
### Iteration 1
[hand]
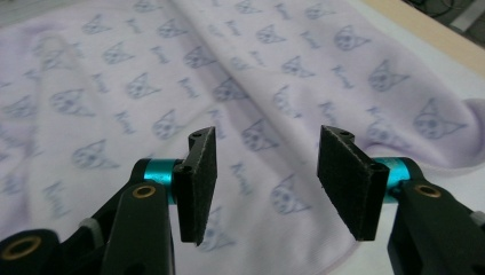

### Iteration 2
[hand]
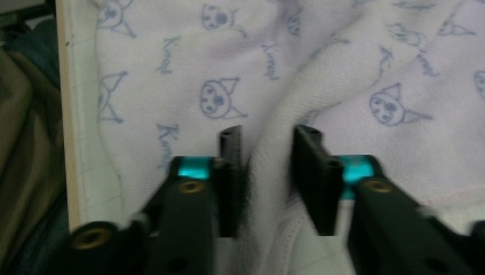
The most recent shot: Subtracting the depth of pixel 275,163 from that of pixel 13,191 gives 8cm.
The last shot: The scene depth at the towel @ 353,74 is 13cm.

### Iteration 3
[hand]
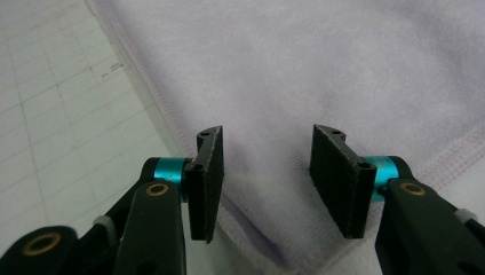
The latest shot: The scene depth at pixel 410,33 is 16cm.
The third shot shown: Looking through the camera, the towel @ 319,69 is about 15cm away.
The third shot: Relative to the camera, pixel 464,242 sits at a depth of 5cm.
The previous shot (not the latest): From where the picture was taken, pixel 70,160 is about 14cm away.
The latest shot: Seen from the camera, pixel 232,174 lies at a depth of 12cm.
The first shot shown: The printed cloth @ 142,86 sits 22cm from the camera.
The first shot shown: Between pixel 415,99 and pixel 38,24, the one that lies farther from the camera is pixel 38,24.
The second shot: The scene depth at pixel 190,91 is 14cm.
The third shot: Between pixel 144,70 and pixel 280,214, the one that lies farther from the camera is pixel 144,70.
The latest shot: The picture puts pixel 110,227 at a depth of 6cm.
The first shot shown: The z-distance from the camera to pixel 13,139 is 20cm.
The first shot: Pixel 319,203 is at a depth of 18cm.
